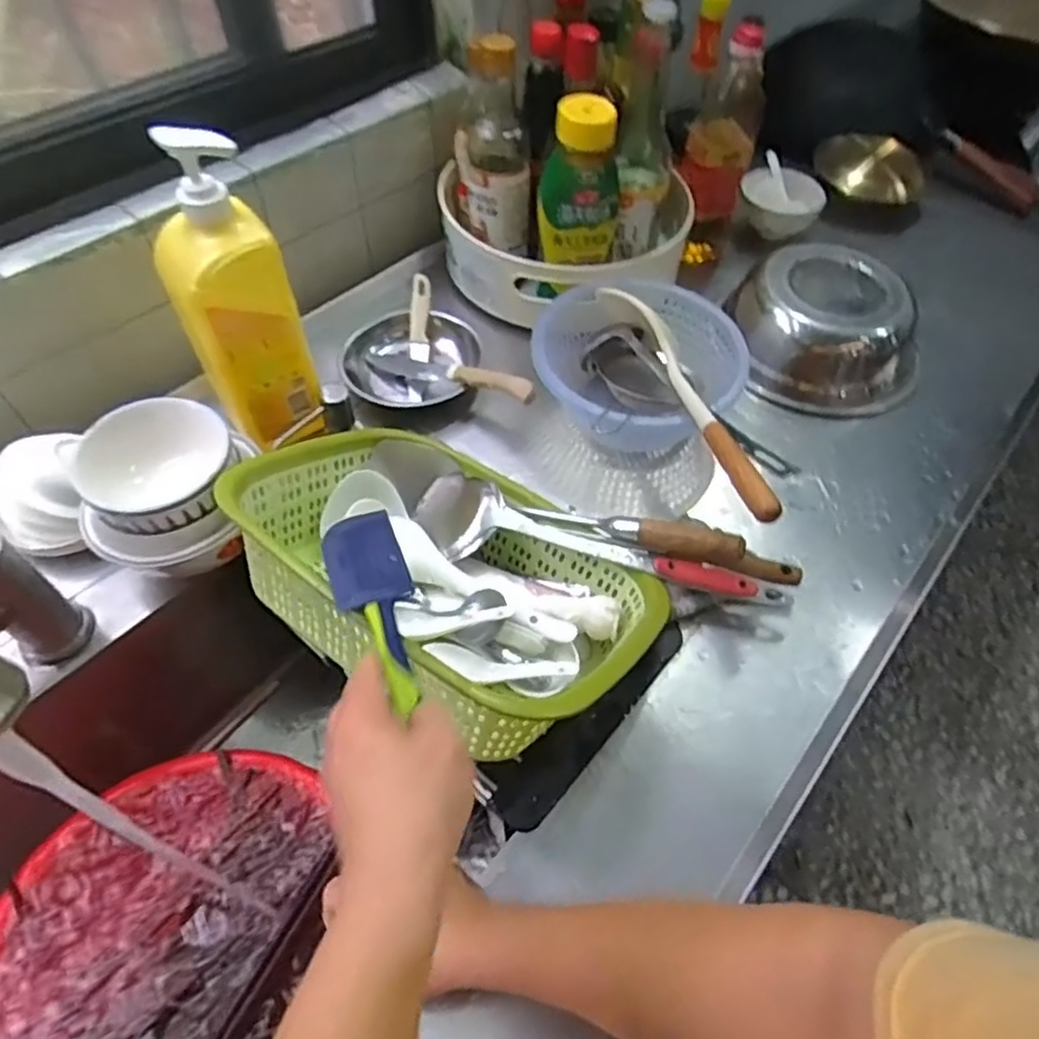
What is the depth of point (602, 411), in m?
0.669
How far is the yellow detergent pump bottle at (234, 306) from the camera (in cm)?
57.3
